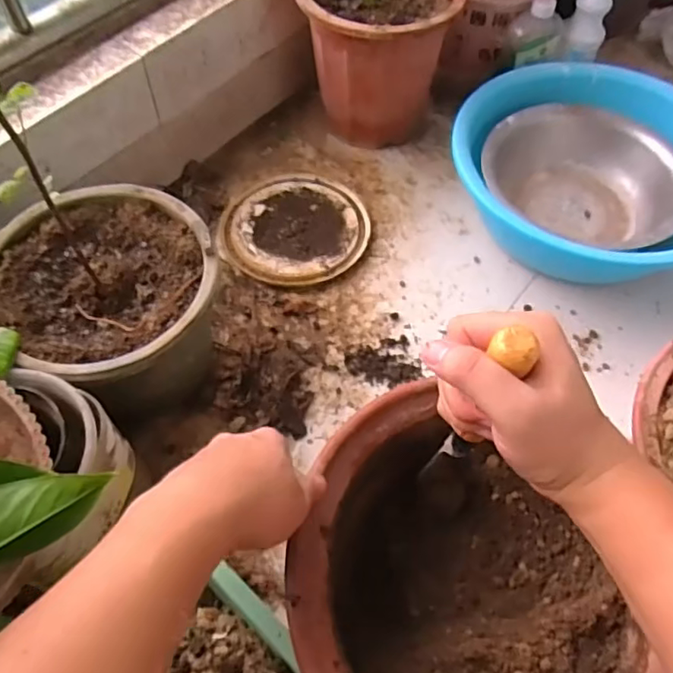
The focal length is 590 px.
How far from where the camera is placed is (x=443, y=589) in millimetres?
521

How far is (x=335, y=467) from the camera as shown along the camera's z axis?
438 millimetres

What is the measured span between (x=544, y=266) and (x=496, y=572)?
1.354 feet

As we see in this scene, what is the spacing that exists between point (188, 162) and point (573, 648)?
753 mm

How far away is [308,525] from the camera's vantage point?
0.41 meters

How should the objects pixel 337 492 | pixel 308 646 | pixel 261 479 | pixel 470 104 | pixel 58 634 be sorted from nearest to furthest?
pixel 58 634 < pixel 261 479 < pixel 308 646 < pixel 337 492 < pixel 470 104

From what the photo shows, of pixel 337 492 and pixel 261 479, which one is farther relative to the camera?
pixel 337 492

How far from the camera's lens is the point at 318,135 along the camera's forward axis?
0.92 m

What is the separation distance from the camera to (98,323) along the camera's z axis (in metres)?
0.56

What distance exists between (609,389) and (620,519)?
44.7 centimetres

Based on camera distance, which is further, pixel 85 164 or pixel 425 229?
pixel 425 229

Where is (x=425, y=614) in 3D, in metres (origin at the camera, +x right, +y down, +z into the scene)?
(0.078, 0.242, 0.513)

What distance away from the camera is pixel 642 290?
757 millimetres

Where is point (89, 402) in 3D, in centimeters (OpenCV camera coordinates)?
(-20.1, 5.4, 47.9)

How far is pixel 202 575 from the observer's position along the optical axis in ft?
0.88

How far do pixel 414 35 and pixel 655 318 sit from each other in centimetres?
46.6

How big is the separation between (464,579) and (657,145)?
0.62 metres

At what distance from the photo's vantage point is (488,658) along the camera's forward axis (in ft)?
1.44

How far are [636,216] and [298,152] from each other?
0.49 meters

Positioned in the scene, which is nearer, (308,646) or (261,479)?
(261,479)

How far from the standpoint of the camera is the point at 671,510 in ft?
0.86

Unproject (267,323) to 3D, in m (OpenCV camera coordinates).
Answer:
(-0.085, -0.016, 0.732)

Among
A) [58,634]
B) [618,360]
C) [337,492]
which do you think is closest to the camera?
[58,634]
